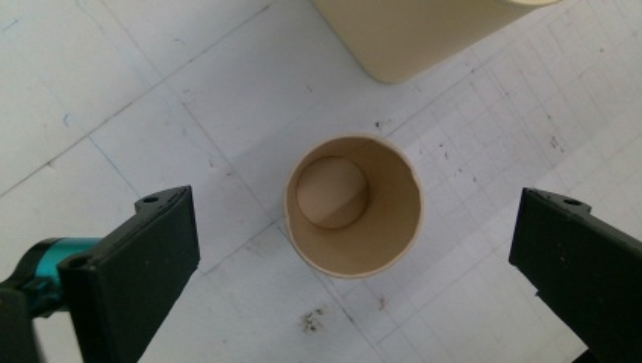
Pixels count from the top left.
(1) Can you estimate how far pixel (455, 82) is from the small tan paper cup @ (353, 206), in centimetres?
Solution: approx. 12.3 centimetres
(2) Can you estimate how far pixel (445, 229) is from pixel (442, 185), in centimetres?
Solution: approx. 3.4 centimetres
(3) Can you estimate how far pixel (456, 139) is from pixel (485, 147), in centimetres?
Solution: approx. 2.5 centimetres
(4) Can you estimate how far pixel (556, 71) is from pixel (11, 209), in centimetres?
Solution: approx. 41.1 centimetres
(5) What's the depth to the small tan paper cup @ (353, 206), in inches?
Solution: approx. 9.6 inches
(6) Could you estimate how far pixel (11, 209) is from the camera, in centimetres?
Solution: approx. 21.8 centimetres
